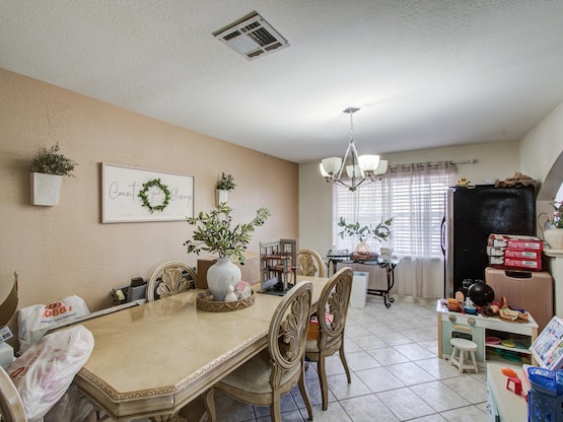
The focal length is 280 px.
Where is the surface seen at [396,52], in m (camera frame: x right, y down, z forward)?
(0.70, -0.97, 1.70)

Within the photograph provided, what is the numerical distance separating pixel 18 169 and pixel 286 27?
2.06m

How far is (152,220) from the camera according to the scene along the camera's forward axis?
112 inches

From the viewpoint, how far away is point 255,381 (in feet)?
5.17

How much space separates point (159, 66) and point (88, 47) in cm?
39

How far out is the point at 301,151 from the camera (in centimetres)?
446

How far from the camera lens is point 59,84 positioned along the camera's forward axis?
2.12 metres

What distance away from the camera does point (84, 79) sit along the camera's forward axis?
2.05 m

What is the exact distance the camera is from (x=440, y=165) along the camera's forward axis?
4226 millimetres

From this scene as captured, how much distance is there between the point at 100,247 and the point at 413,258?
4.21 metres

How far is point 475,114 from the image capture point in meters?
2.80

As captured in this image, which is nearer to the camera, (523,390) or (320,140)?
(523,390)

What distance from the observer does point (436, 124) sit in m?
3.11

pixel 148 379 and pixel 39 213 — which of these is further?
pixel 39 213

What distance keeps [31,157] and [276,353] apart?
2.19 metres

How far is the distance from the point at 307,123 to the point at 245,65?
1.29 metres

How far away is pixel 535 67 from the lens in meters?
1.89

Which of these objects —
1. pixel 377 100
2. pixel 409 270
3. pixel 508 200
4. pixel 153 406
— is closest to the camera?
pixel 153 406

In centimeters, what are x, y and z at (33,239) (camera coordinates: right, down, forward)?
(-180, 21, 204)

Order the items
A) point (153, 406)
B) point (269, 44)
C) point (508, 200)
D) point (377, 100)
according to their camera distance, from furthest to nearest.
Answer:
point (508, 200) → point (377, 100) → point (269, 44) → point (153, 406)

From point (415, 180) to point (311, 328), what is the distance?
3.18 m

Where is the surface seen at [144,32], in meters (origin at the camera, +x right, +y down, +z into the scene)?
(-0.74, -0.97, 1.52)

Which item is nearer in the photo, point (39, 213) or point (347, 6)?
point (347, 6)
